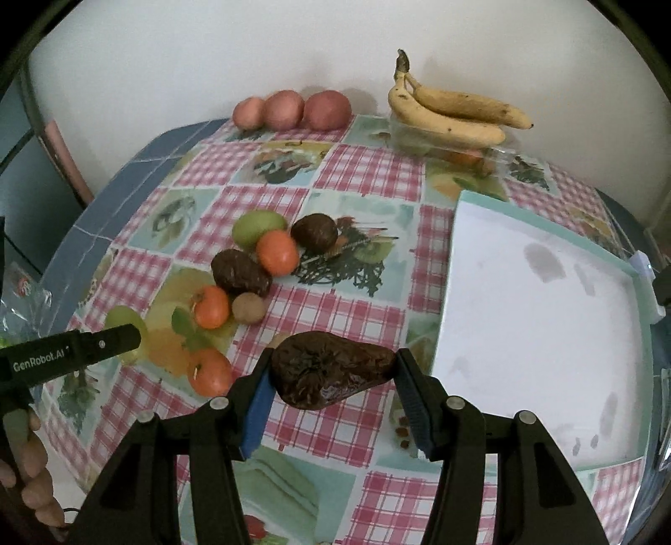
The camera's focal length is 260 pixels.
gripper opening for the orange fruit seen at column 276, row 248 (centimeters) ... 3.4
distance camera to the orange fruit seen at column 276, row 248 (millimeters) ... 200
